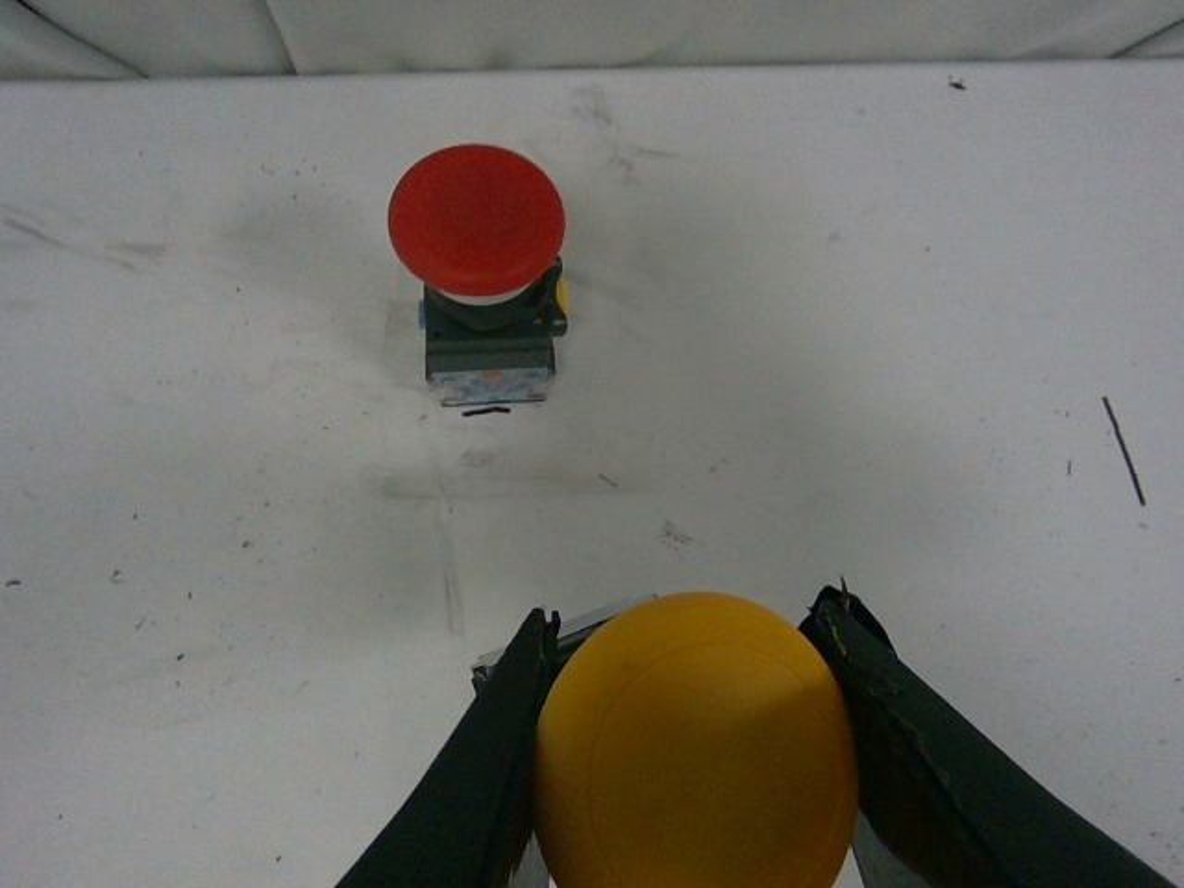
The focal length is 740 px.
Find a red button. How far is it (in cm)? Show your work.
Position in the image: (474, 217)
Opposite edges: (389, 220), (563, 220)
Size in pixels = 563 - 389 = 174 px
Real size ~ 3.8 cm
Depth = focal length * real size / size in pixels = 740 * 3.8 / 174 = 16.2 cm
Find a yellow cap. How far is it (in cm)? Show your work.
Position in the image: (696, 753)
Opposite edges: (537, 740), (851, 740)
Size in pixels = 851 - 537 = 314 px
Real size ~ 3.4 cm
Depth = focal length * real size / size in pixels = 740 * 3.4 / 314 = 8.0 cm
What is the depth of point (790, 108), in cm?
27.7
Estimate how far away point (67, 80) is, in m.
0.250
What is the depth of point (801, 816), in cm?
7.4
